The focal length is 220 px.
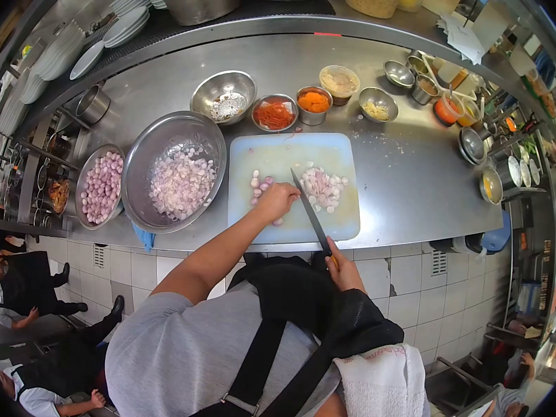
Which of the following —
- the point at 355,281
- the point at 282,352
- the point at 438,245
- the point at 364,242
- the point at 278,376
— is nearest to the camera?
the point at 278,376

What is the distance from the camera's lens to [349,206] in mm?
608

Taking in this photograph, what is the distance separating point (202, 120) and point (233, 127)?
0.782ft

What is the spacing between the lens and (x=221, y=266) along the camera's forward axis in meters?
0.42

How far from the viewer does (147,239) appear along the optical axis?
2.040 ft

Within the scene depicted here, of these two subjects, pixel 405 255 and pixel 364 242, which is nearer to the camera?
pixel 364 242

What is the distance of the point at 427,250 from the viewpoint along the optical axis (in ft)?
4.58

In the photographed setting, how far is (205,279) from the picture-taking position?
391 mm

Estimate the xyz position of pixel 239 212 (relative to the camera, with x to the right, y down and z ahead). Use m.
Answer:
(-0.113, 0.011, 0.620)

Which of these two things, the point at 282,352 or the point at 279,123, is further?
the point at 279,123

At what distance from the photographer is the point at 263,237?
62.4 cm

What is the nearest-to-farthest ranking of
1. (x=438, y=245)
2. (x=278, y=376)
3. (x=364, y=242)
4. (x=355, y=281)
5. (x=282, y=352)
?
(x=278, y=376), (x=282, y=352), (x=355, y=281), (x=364, y=242), (x=438, y=245)

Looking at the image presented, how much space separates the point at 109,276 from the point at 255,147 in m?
1.85

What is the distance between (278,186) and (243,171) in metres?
0.16

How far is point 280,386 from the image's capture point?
142mm

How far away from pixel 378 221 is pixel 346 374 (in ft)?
1.83

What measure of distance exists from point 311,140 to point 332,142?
6.5 cm

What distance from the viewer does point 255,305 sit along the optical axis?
24.4cm

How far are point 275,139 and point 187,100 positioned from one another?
418 millimetres

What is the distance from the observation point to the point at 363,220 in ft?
2.07

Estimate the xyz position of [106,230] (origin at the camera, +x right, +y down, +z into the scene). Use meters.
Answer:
(-1.051, 0.143, 0.999)

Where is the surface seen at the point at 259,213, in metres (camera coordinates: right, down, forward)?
(-0.044, 0.013, 0.507)

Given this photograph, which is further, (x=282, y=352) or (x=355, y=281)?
(x=355, y=281)
